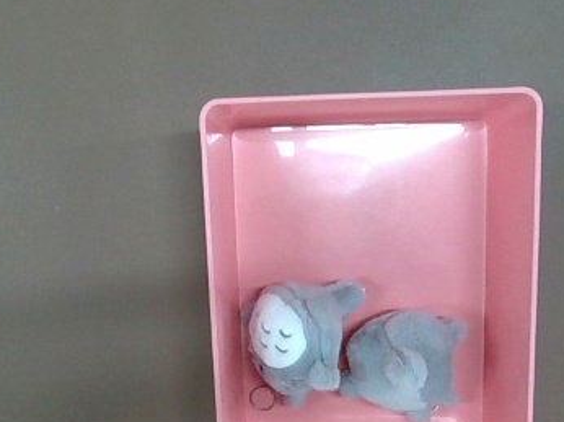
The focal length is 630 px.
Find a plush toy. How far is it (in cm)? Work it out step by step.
Location: (401, 352)
Endpoints: (348, 357), (453, 372)
Span in pixels = √((453 - 348)² + (372 - 357)²) = 106 px
Physical span ≈ 8.6 cm
Distance from the camera = focal length · physical span / span in pixels = 630 · 8.6 / 106 = 51.1 cm
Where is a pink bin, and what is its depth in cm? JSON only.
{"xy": [405, 193], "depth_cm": 54.8}
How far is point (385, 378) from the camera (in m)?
0.508
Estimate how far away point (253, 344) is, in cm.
52.5
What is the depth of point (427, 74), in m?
0.530
